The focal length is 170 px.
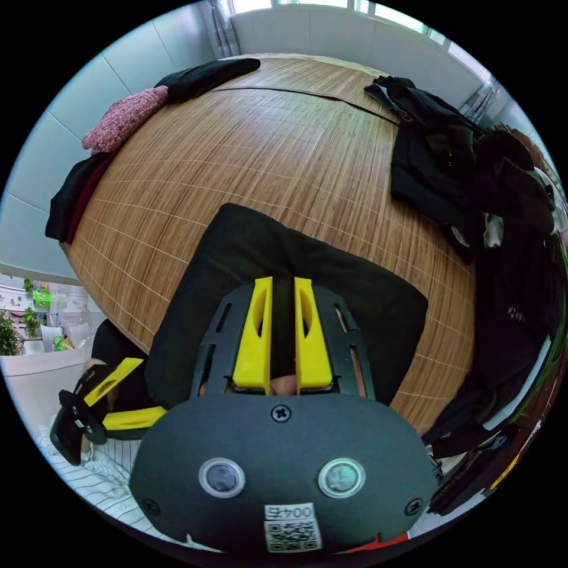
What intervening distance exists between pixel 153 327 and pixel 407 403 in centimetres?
56.9

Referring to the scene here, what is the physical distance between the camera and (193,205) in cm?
29.9

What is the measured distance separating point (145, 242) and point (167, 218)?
78 millimetres

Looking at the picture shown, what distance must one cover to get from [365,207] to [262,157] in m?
0.249

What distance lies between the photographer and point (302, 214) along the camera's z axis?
11.27 inches

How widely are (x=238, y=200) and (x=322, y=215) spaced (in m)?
0.166

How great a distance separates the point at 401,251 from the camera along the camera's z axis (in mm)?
278

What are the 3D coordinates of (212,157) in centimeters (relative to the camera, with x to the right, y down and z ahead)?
(-17.2, -31.8, 30.8)

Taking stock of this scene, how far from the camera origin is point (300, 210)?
287 mm

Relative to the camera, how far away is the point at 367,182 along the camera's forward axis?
11.43 inches

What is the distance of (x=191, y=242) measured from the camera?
0.292 metres

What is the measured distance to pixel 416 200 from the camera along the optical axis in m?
0.263

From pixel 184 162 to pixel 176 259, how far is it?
0.273 meters

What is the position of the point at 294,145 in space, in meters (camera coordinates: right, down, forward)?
(0.028, -0.333, 0.301)

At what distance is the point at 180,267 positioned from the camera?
289 mm

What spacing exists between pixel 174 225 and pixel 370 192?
424 mm

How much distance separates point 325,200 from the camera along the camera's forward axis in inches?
11.35

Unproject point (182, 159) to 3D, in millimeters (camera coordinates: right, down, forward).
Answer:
(-269, -345, 314)
